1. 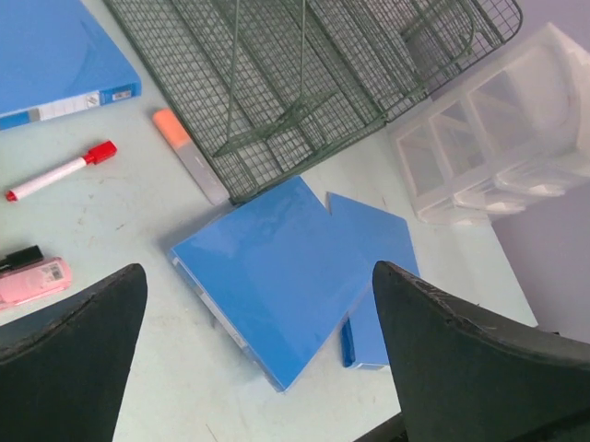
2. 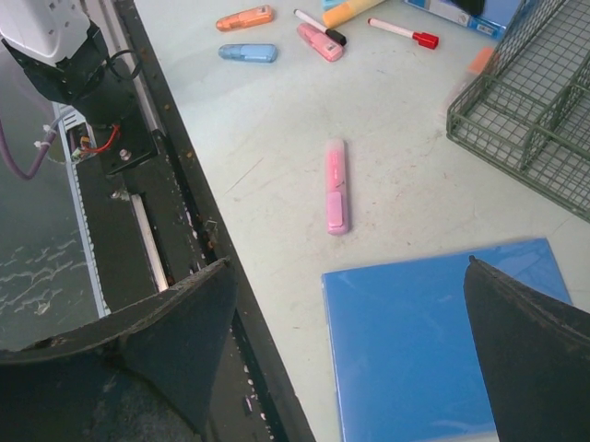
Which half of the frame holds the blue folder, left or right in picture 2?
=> right
